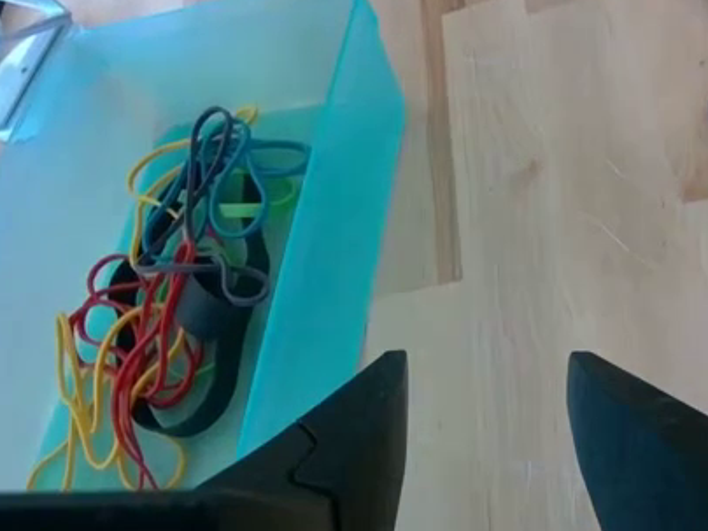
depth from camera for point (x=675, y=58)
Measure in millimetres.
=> 222
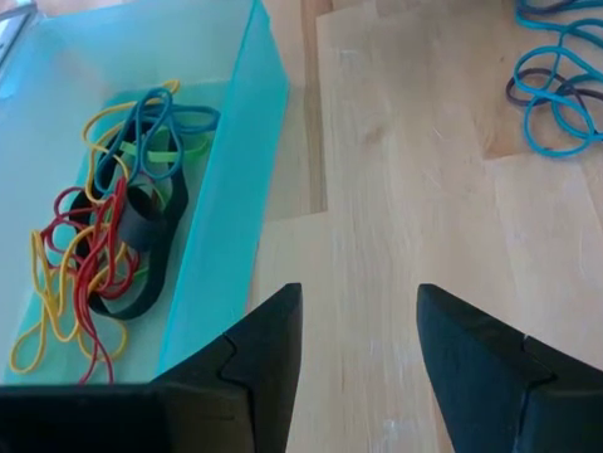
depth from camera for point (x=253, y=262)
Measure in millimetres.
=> 237
